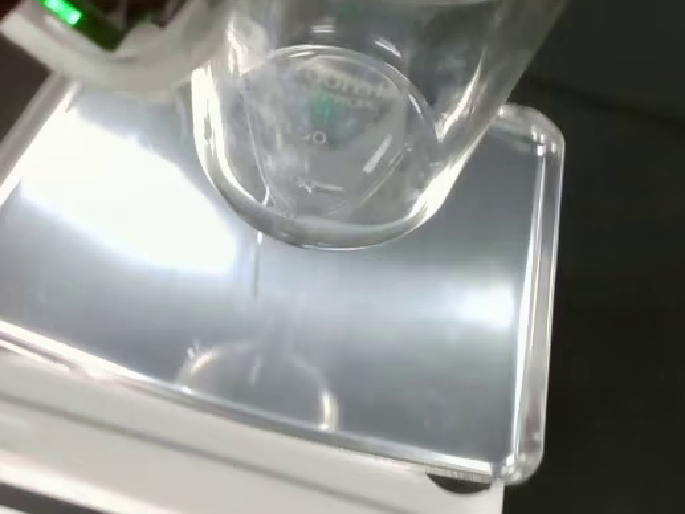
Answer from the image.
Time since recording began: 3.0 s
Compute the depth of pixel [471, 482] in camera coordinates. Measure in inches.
The camera is 9.4 inches from pixel [471, 482].
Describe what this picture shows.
A clear, empty-looking vessel is held above a shiny, silvery rectangular surface with rounded corners and a raised rim, with a dark area to the right.
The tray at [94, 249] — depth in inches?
Roughly 9.9 inches.
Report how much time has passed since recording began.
3.0 s have passed since recording began.
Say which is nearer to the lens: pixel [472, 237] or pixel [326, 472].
Should be pixel [326, 472].
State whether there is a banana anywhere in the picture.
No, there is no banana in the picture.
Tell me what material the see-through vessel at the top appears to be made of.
clear glass or plastic
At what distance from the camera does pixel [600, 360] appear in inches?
The depth is 13.6 inches.
